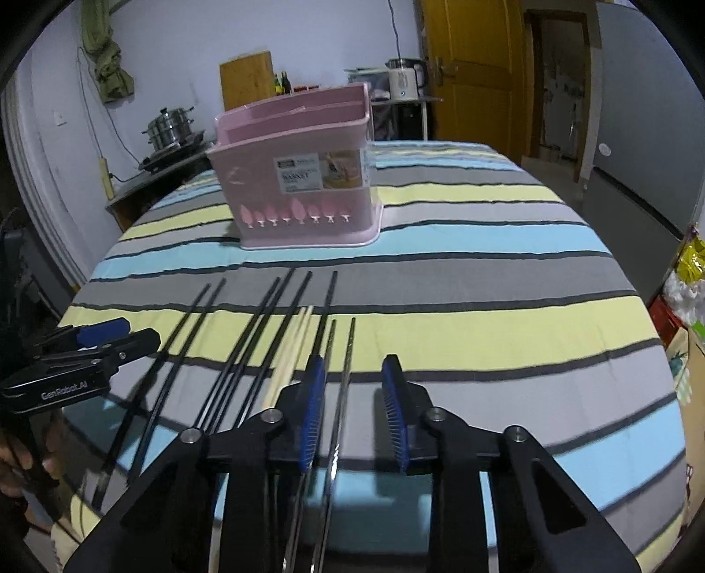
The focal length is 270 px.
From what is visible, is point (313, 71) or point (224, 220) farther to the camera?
point (313, 71)

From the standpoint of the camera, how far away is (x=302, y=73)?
3.899 feet

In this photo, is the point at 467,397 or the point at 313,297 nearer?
the point at 467,397

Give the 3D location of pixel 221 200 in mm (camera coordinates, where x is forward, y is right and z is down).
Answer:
(372, -201, -148)

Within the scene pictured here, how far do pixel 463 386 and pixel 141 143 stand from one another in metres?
1.94

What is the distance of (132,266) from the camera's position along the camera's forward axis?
288 mm

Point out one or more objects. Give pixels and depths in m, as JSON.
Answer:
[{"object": "round table", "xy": [485, 282], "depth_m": 0.185}, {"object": "pot", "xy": [170, 128], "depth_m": 0.937}, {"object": "pink utensil basket", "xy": [300, 176], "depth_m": 0.203}, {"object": "orange door", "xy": [476, 79], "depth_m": 1.115}]

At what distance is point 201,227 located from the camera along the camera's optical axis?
0.32 metres

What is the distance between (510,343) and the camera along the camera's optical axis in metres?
0.15

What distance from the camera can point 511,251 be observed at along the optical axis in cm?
20.2

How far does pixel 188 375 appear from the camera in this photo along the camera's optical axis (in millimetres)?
164

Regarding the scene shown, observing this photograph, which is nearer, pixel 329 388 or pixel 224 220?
pixel 329 388

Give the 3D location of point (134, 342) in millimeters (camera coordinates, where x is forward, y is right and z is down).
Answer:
(141, -150, 32)

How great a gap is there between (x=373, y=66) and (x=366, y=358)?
6.024 ft

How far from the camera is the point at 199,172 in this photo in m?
1.10

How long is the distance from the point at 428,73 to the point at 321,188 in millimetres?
1386

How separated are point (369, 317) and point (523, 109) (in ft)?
6.99

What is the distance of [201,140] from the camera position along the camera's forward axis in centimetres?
115.2
